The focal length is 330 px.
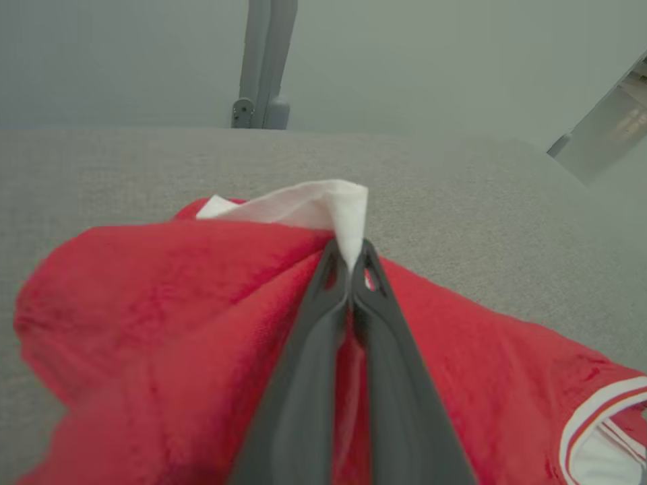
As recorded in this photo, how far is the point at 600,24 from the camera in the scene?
2.195 feet

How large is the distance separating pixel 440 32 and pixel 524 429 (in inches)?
25.74

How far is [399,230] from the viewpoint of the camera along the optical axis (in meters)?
0.262

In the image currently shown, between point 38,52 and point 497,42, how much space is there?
0.778 m

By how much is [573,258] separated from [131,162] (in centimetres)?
40.1

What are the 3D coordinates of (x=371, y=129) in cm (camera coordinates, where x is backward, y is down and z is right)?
(-72.7, -25.4, 10.6)

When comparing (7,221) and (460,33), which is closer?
(7,221)

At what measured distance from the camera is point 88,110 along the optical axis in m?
0.497

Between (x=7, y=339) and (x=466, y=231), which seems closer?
(x=7, y=339)

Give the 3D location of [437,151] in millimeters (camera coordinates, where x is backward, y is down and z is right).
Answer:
(-373, -105, 132)

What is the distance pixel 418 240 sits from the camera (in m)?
0.260

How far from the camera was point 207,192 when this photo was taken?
0.759ft

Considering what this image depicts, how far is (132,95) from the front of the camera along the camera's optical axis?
1.649ft

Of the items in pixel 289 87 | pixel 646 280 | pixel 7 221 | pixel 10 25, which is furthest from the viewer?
pixel 289 87

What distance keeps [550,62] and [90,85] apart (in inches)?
36.16

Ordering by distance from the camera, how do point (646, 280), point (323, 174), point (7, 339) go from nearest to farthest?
point (7, 339), point (323, 174), point (646, 280)

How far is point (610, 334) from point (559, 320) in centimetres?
6.0

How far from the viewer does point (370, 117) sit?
698 mm

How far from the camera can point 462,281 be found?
0.246m

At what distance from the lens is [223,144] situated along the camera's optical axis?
275 millimetres

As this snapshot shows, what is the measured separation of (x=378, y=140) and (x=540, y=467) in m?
0.301

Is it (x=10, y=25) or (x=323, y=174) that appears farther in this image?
(x=10, y=25)

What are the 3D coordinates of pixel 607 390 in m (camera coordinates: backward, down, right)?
(-0.206, 0.098, 0.187)
